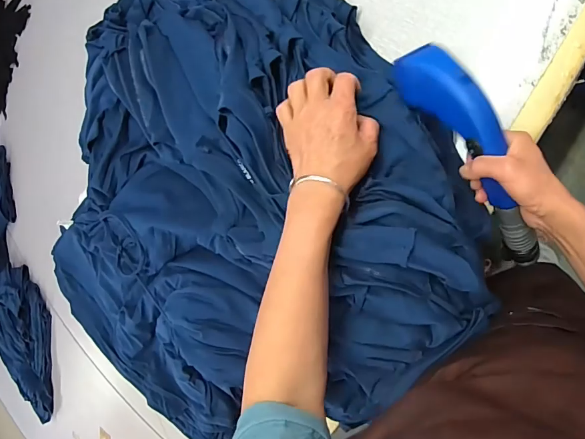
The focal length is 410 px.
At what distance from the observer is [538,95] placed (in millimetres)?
411

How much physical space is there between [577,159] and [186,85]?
1107mm

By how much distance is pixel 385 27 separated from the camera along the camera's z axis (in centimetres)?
49.6

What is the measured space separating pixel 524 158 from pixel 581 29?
221 millimetres

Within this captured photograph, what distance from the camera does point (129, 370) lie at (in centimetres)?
73.2

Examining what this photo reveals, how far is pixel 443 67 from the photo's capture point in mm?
360

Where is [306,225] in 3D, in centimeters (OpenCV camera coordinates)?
(1.3, 0.6, 37.2)

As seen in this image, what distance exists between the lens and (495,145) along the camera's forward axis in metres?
0.361

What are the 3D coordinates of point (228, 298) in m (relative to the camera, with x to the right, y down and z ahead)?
(-0.088, 0.102, 0.534)

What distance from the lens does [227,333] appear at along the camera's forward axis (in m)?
0.496

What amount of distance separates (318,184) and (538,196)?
8.13 inches

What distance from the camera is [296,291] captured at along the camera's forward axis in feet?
1.192

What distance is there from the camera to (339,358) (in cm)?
42.5

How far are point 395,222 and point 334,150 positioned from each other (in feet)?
0.322

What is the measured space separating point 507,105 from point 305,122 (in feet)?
0.828

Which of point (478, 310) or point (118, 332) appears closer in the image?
point (478, 310)

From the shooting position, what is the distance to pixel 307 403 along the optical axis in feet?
1.161

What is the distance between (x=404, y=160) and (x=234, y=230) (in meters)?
0.213

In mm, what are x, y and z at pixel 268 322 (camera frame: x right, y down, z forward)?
(-25, 94, 374)
